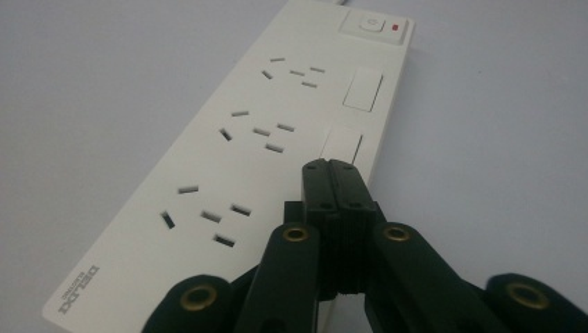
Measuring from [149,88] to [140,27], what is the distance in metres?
0.072

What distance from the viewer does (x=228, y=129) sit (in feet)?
0.471

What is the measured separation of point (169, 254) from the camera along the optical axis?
0.108 m

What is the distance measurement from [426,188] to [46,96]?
234mm

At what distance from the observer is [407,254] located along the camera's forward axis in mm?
64

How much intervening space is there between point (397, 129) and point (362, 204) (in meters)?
0.112

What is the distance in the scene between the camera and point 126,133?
17.5cm

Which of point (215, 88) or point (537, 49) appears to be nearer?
point (215, 88)

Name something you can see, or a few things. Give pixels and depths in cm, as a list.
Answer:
- power strip (229,160): 13.3 cm

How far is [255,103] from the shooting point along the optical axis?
0.154m

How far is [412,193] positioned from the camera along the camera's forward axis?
15.2cm

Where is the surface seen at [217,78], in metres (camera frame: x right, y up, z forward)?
(-0.051, 0.059, 0.203)

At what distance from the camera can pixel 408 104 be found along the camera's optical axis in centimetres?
18.8

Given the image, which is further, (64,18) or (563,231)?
(64,18)

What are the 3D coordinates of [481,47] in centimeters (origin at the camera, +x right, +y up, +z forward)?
(13.9, 8.7, 22.1)

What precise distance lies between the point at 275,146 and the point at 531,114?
0.162m

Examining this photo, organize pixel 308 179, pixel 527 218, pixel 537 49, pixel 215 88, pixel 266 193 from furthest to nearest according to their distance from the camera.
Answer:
pixel 537 49
pixel 215 88
pixel 527 218
pixel 266 193
pixel 308 179

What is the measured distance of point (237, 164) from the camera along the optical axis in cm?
13.2
